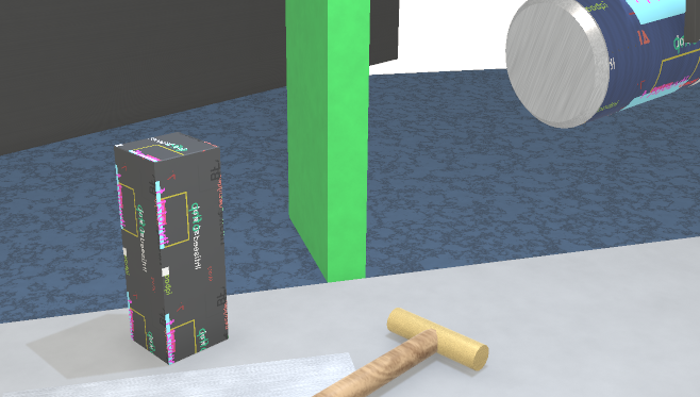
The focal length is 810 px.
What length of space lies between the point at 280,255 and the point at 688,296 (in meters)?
1.820

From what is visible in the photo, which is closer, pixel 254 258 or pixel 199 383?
pixel 199 383

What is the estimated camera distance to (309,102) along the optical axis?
2.487 m

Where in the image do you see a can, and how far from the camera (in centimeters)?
(621,43), 36.5 centimeters

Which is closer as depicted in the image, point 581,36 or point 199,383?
point 581,36

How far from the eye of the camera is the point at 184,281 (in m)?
0.787

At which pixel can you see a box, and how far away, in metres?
(172,244), 0.766 metres

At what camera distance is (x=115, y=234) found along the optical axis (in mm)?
2805

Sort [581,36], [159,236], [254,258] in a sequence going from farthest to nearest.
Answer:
[254,258] > [159,236] > [581,36]

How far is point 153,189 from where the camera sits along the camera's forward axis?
0.740 meters

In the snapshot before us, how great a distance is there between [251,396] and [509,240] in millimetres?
2133

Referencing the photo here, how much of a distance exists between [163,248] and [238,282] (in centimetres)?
173.0

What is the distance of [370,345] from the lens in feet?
2.749

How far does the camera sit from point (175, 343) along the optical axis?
799mm

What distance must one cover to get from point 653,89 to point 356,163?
6.440ft

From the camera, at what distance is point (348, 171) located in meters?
2.353

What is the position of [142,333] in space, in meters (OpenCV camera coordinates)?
(-0.209, 0.136, 0.826)

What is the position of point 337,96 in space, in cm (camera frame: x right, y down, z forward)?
(-3.4, -28.6, 226.5)

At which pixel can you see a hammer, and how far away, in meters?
(380, 373), 0.750 meters

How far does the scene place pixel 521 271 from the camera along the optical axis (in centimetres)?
100.2
